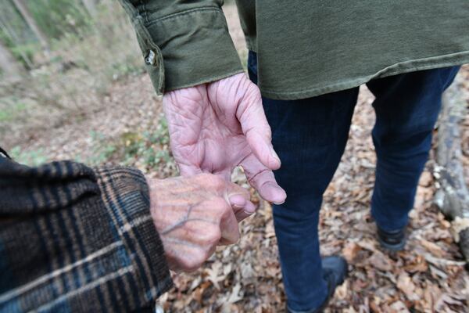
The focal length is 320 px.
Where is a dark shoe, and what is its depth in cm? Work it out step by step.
Location: (392, 239)
Edge pixels: (377, 236), (406, 241)
Apparent size = √((406 − 377)² + (241 − 236)²) = 29 px
Real size ≈ 11.2 cm
Depth = focal length × real size / apparent size = 320 × 11.2 / 29 = 123.6 cm
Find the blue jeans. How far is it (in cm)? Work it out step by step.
Location: (323, 153)
Edge pixels: (283, 280), (419, 71)
Apparent size = √((419 − 283)² + (280 − 71)²) = 249 px
Real size ≈ 67.1 cm
Depth = focal length × real size / apparent size = 320 × 67.1 / 249 = 86.2 cm
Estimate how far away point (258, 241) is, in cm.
146.3
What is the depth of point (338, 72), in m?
0.695
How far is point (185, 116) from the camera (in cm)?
80.9
